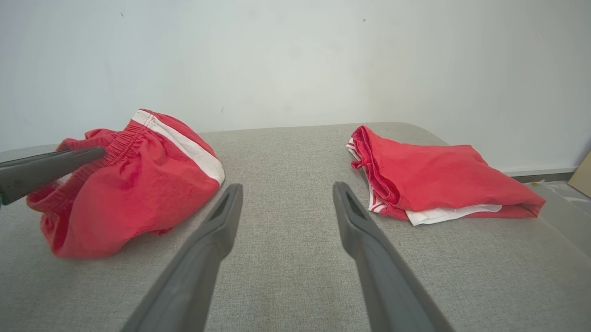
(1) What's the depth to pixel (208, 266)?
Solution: ~72 mm.
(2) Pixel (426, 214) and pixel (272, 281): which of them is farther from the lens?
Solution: Pixel (426, 214).
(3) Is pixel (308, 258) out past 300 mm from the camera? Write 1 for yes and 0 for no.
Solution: 0
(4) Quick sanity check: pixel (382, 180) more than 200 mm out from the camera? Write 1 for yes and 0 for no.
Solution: 1
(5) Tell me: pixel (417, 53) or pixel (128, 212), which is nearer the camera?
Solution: Pixel (128, 212).
